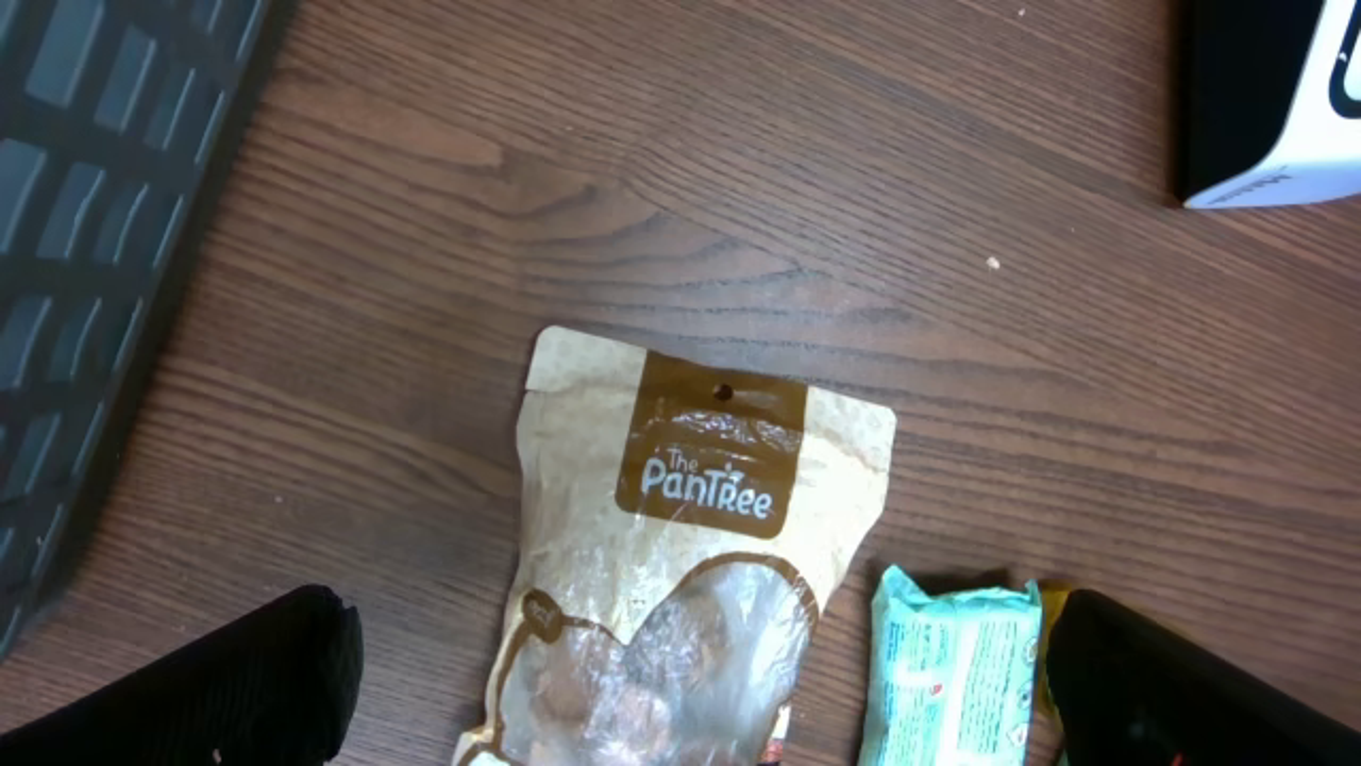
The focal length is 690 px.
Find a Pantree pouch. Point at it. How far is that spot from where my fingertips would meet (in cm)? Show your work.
Where the fingertips would meet: pixel (676, 629), depth ≈ 9.5 cm
Pantree pouch: pixel (707, 471), depth ≈ 27.0 cm
Ahead = object depth − fingertip depth = 27.0 − 9.5 = 17.5 cm
Right of the fingertips ≈ 1.0 cm
Down from the fingertips ≈ 0.0 cm
Distance = √(ahead² + right² + down²) = √(17.5² + 1.0² + 0.0²) = 17.5 cm
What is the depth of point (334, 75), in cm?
27.0
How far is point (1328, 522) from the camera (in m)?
0.34
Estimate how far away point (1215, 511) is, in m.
0.33
